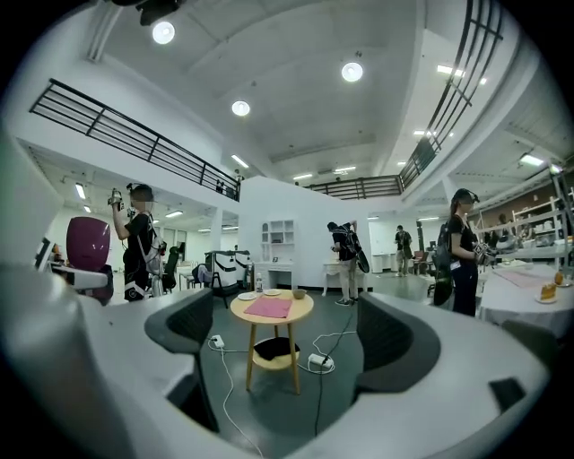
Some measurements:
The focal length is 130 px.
Okay, pixel (297, 238) versus pixel (244, 149): which one's closer to the camera?
1. pixel (244, 149)
2. pixel (297, 238)
Answer: 2
Calculate the distance from pixel (244, 149) to pixel (188, 175).
1. 17.7 feet
2. 9.1 feet
3. 4.6 feet
Answer: 2
Tell me the distance between the camera and pixel (276, 307).
1. 1.1 feet
2. 2.7 feet
3. 1.8 feet
4. 0.7 feet
Answer: 2
Could you tell me how far apart pixel (175, 138) and pixel (276, 307) really are?
1. 3.5 feet
2. 9.1 feet
3. 5.7 feet
4. 14.8 feet
Answer: 4
